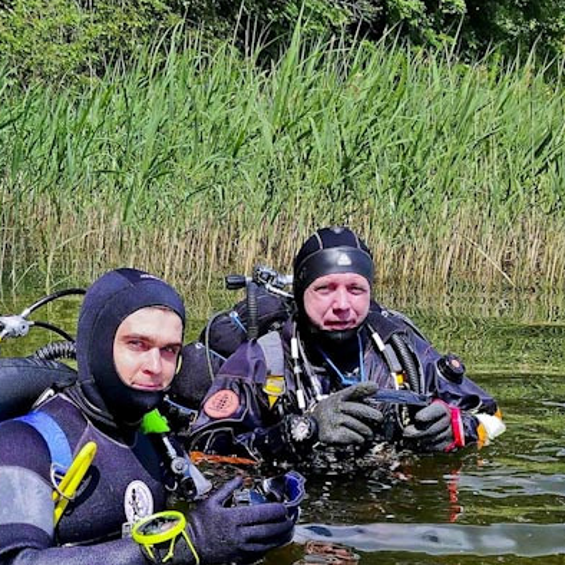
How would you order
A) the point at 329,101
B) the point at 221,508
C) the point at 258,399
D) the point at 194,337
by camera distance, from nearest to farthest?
the point at 221,508 → the point at 258,399 → the point at 194,337 → the point at 329,101

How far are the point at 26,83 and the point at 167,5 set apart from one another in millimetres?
3086

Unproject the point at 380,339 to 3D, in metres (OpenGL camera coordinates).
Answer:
(0.44, -0.25, -4.81)

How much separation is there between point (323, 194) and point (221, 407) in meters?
4.46

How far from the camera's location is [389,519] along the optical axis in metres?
3.84

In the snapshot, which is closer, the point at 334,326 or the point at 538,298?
the point at 334,326

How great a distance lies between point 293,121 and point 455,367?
14.3ft

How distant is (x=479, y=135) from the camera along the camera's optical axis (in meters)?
8.90

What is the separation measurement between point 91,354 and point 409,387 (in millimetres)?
1958

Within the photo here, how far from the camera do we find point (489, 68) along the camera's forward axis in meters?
9.49

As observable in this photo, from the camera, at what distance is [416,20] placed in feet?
74.4

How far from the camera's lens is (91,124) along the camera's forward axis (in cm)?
897

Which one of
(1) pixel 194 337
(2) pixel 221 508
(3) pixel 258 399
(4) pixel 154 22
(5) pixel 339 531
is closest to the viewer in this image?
(2) pixel 221 508

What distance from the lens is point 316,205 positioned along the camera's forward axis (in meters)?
8.78

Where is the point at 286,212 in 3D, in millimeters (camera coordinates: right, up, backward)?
(30, 561, -8892)

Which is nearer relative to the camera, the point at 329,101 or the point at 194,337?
the point at 194,337

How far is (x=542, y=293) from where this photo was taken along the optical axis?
911 centimetres

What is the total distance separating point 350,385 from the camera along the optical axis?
465 centimetres

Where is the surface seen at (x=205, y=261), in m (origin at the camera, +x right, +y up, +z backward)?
(-0.64, 0.17, -9.12)

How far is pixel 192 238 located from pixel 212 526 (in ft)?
20.5

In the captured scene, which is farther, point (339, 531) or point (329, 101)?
point (329, 101)

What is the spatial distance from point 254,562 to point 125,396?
70 centimetres

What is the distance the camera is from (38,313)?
24.9ft
